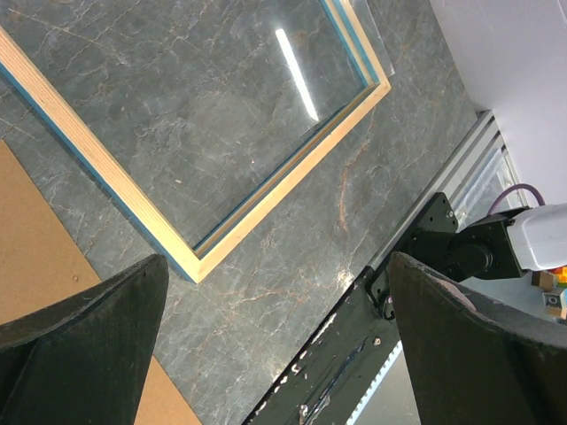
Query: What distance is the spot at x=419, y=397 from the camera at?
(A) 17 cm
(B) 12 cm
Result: B
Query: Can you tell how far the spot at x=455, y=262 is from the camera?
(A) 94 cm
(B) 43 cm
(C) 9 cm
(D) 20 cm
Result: B
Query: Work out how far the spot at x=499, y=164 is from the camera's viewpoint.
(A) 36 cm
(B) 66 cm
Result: B
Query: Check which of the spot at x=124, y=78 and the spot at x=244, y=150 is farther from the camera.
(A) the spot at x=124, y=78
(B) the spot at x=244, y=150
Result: B
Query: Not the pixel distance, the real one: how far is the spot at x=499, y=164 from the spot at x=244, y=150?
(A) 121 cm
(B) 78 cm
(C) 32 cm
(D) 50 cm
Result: D
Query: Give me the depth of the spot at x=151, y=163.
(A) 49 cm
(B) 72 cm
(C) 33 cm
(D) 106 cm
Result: C
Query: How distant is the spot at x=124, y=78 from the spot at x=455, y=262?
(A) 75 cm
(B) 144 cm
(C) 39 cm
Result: C
